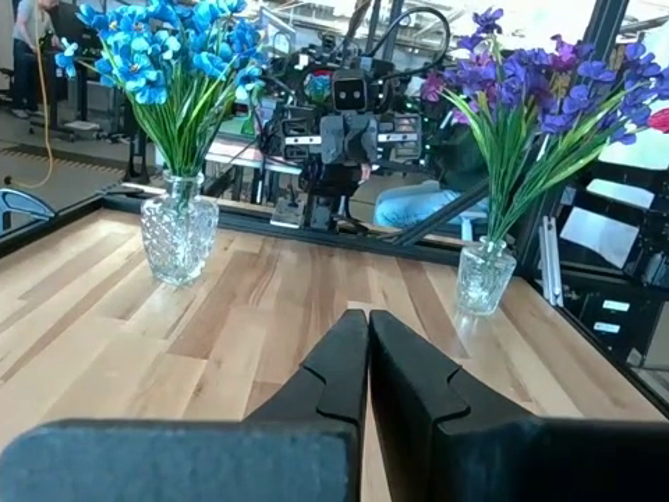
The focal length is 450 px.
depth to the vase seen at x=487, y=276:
0.568 metres
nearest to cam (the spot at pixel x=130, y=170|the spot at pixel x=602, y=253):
The spot at pixel x=602, y=253
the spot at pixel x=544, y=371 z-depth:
0.485 metres
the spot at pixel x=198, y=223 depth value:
0.512 metres
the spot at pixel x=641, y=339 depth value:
0.805 metres
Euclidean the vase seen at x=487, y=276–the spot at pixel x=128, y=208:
0.570 metres
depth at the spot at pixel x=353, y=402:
0.063 metres
